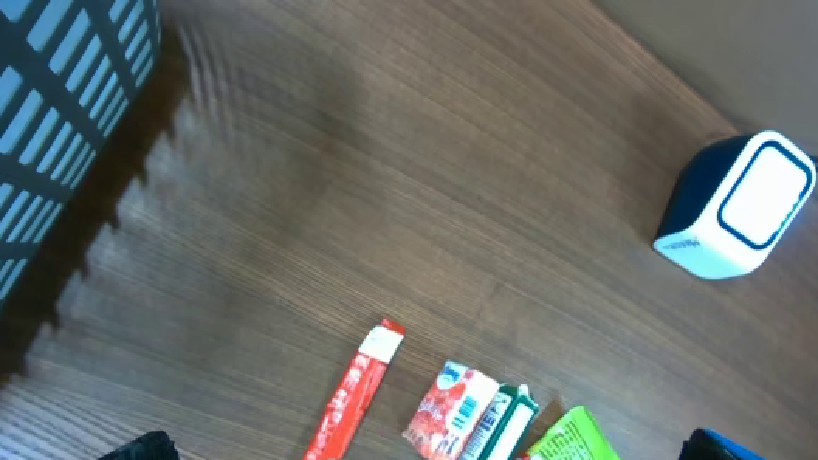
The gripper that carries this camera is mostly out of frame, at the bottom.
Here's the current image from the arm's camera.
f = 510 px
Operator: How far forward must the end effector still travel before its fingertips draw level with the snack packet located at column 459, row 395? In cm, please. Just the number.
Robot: 22.6
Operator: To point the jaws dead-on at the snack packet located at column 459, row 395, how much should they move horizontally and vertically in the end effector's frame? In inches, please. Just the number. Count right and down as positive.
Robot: +0.8, +6.6
